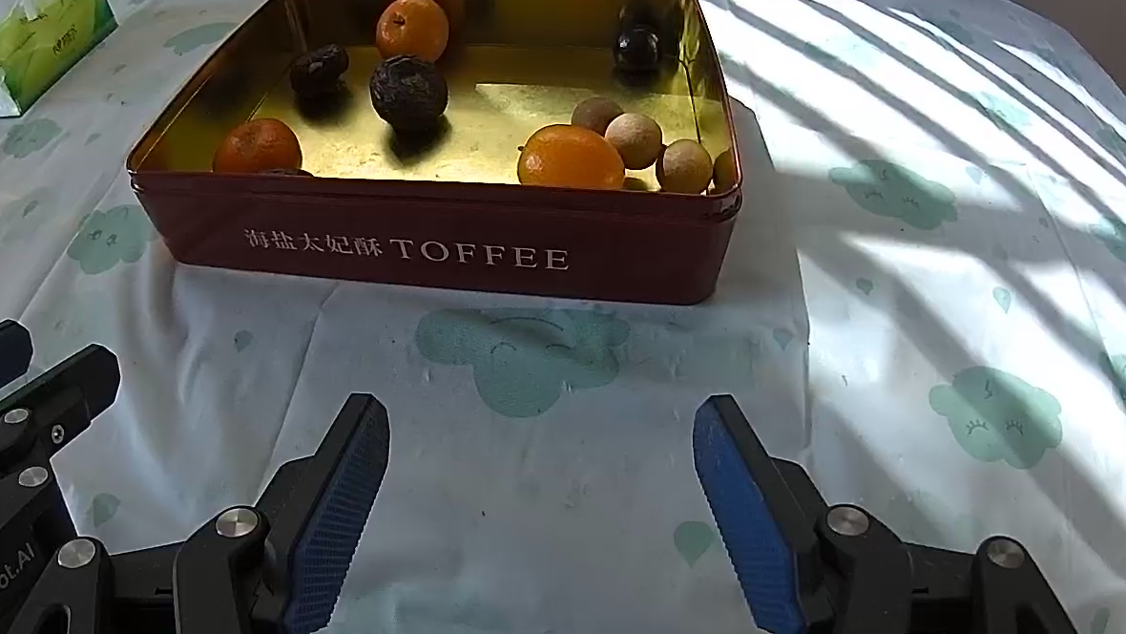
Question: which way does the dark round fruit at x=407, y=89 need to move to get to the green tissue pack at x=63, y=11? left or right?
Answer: Left

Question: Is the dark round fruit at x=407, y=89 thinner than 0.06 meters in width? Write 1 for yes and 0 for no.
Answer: 1

